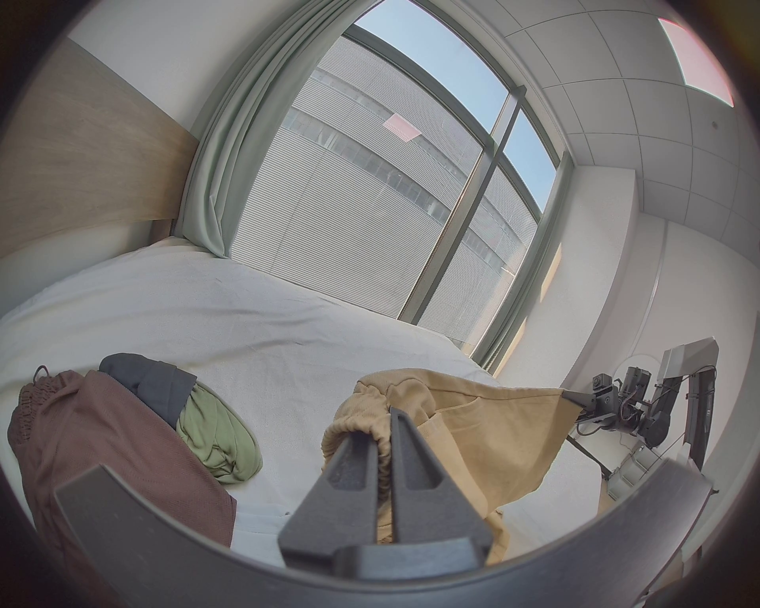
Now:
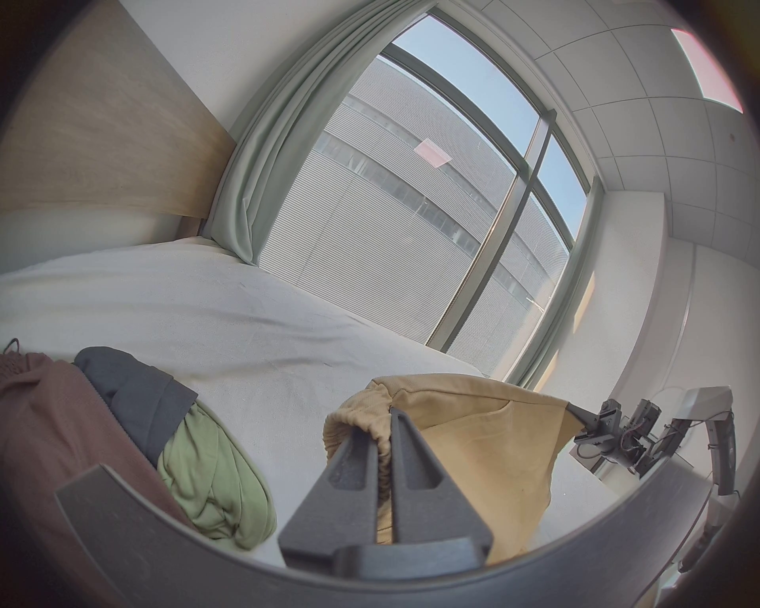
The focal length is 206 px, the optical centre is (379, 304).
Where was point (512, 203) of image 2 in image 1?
[478, 176]
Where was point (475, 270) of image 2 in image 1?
[442, 243]
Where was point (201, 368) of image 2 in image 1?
[195, 357]
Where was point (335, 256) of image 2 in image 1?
[304, 240]
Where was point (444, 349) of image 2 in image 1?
[416, 319]
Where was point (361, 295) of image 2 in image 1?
[332, 274]
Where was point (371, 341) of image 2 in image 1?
[341, 318]
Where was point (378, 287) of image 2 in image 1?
[348, 266]
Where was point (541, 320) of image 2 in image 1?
[511, 288]
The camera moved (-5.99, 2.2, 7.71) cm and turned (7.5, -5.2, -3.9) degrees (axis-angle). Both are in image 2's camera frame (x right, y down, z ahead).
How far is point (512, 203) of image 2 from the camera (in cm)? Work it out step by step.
Match in image 1: (478, 176)
Lens distortion: too large to triangulate
Estimated depth ≈ 131.5 cm
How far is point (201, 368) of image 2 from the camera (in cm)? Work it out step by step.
Match in image 1: (195, 357)
Lens distortion: too large to triangulate
Estimated depth ≈ 24.0 cm
